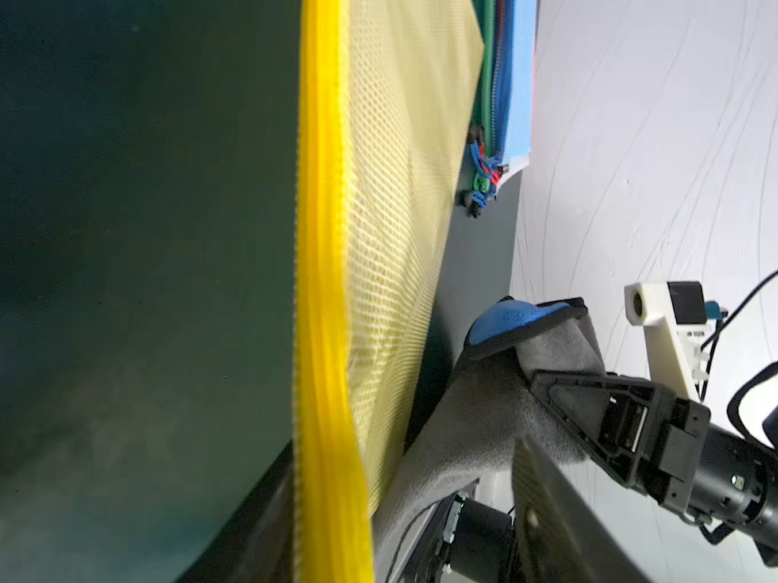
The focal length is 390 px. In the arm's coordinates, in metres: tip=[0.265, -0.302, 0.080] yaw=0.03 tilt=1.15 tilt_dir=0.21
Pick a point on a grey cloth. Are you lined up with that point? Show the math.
Grey cloth: at (489, 409)
Where the gripper would land, going straight down: (214, 384)
Offset right in the picture ≈ 0.167 m
Offset up in the picture ≈ -0.117 m
Picture right, in the arm's axes = (cos(yaw), sin(yaw)) = (cos(0.03), sin(0.03)) = (1.000, 0.030)
Picture up, in the arm's axes = (-sin(yaw), cos(yaw)) = (-0.030, 1.000)
Move = offset right * picture right + offset up * picture up = 0.167 * (1.000, 0.030) + (-0.117) * (-0.030, 1.000) = (0.171, -0.112) m
Target = tip + move = (0.265, -0.302) + (0.171, -0.112) = (0.436, -0.414) m
Length of the move = sqrt(0.171^2 + (-0.112)^2) = 0.204 m
Lined up (within 0.02 m)? 0.204 >= 0.02, so no
